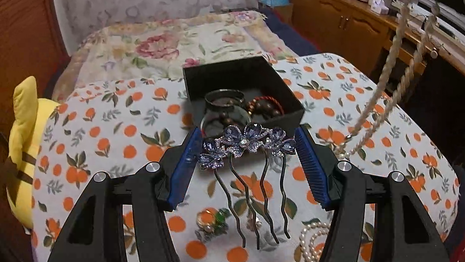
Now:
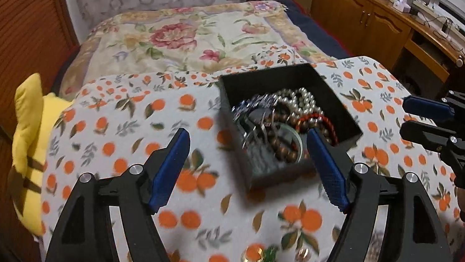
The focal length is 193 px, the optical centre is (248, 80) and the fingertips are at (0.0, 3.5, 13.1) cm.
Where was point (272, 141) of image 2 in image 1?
[226, 120]
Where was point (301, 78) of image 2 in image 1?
[256, 70]
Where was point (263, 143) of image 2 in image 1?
[221, 125]
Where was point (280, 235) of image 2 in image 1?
[232, 202]
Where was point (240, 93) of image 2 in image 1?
[204, 86]
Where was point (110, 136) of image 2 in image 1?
[96, 122]
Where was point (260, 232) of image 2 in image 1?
[214, 197]
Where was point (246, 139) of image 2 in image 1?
[204, 120]
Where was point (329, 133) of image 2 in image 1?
[280, 113]
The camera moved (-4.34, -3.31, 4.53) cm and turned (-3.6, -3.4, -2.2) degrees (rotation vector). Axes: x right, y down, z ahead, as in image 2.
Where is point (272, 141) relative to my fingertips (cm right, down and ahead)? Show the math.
Match in image 1: (226, 120)
Lens distortion: small
With the camera's turn undone = (226, 120) rotated by (3.6, 3.4, 2.2) degrees = (236, 107)
Disparity in x = 236 − 272 = -36 px
Pixels from centre = 236 − 248 = -12 px
Depth = (focal length × move right − pixels from centre × move ahead) / disparity = (193 × (-4.34) − (-12) × 4.53) / (-36) = (-837.62 − (-54.36)) / (-36) = -783.26 / (-36) = 21.8 cm
Right of the camera ≈ 2.8 cm
Down from the camera ≈ 7.2 cm
From the fingertips = (right, down, depth) − fingertips = (2.8, 7.2, 21.8) − (0.0, 3.5, 13.1) = (2.8, 3.7, 8.7) cm
Between the fingers? no
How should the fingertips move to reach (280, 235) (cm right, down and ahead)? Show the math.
Match in image 1: (232, 202)
Lens distortion: too large to triangulate
Depth by eye ≈ 14.3 cm
Right of the camera ≈ 3.1 cm
Down from the camera ≈ 15.4 cm
From the fingertips = (right, down, depth) − fingertips = (3.1, 15.4, 14.3) − (0.0, 3.5, 13.1) = (3.1, 11.9, 1.2) cm
Between the fingers? no
